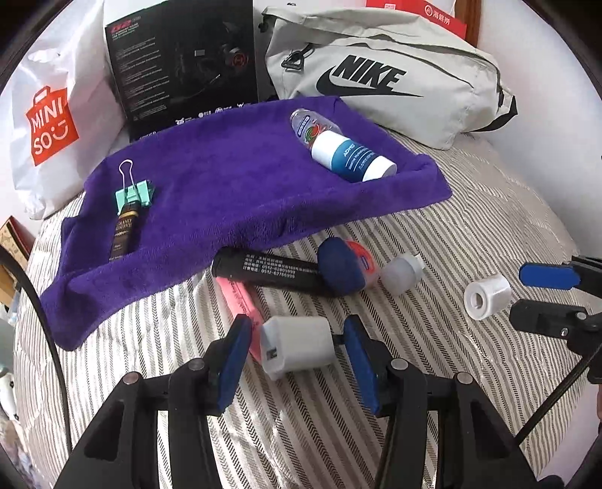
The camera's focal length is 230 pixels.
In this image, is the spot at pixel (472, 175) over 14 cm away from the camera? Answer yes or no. yes
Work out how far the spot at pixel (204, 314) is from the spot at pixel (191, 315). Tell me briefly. ~1.0 cm
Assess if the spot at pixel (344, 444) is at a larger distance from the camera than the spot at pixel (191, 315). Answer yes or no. no
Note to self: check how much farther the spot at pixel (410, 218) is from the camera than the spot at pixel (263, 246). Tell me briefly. Approximately 2.7 cm.
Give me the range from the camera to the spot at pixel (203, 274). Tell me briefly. Around 15.7 cm.
